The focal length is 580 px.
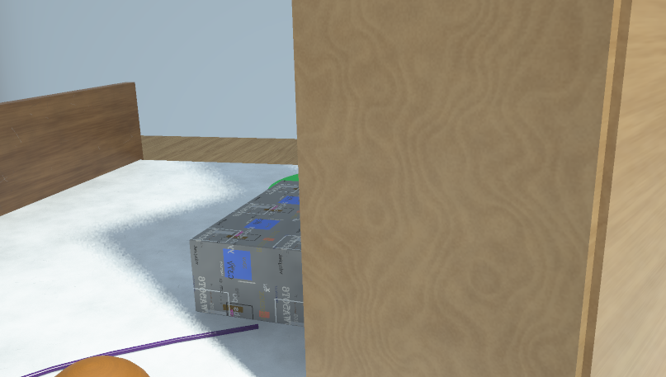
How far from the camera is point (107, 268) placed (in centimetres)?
60.3

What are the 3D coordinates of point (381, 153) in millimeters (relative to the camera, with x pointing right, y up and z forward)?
(23, 16, 274)

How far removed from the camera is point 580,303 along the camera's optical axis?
0.225 meters

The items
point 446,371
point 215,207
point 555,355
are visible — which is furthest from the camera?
point 215,207

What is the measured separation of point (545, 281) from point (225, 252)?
0.992ft

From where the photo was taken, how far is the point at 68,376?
0.986ft

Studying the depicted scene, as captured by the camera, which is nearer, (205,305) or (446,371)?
(446,371)

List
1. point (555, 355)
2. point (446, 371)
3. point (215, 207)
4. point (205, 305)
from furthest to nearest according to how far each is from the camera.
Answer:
point (215, 207) → point (205, 305) → point (446, 371) → point (555, 355)

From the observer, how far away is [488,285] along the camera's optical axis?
250 millimetres

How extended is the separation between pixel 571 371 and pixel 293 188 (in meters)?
0.433

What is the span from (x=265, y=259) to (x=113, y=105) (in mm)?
680

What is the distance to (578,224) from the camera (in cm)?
21.8

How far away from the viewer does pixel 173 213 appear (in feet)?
2.566

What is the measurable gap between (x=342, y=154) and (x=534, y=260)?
105mm

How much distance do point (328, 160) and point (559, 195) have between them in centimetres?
11.9

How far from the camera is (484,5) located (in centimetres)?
22.4

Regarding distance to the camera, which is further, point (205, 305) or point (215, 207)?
point (215, 207)

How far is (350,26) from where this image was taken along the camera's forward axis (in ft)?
0.886

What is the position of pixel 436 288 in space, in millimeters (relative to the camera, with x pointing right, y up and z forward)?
(48, -46, 269)

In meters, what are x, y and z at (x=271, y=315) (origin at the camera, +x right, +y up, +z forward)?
(-0.052, -0.106, 0.482)

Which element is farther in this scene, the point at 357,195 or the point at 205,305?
the point at 205,305

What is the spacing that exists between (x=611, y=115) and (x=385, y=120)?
96 mm

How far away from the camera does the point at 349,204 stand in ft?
0.966
